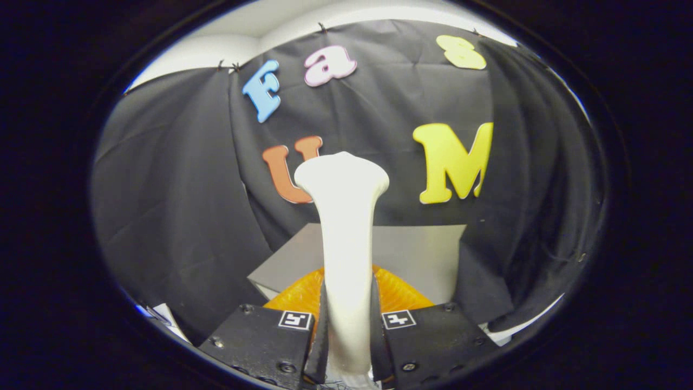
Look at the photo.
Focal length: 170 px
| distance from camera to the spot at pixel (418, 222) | 23.3 inches |
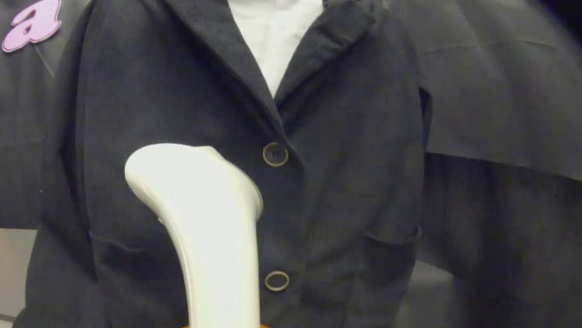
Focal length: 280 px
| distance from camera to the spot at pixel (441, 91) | 28.8 inches |
